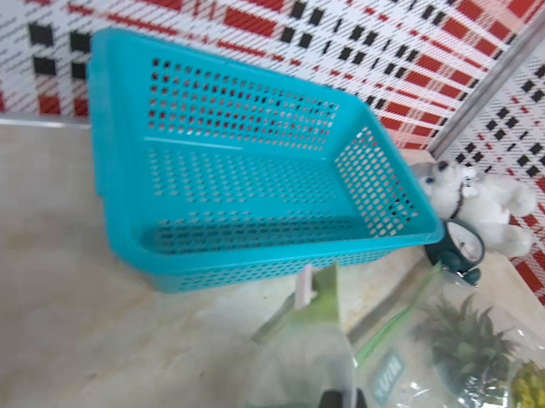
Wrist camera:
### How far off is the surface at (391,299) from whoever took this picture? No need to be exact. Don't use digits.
forty-one centimetres

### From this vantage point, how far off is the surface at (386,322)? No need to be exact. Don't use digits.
thirty-seven centimetres

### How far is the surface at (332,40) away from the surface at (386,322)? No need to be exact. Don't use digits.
thirty-nine centimetres

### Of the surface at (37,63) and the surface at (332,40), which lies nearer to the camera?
the surface at (37,63)

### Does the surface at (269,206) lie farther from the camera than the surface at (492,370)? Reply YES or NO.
YES

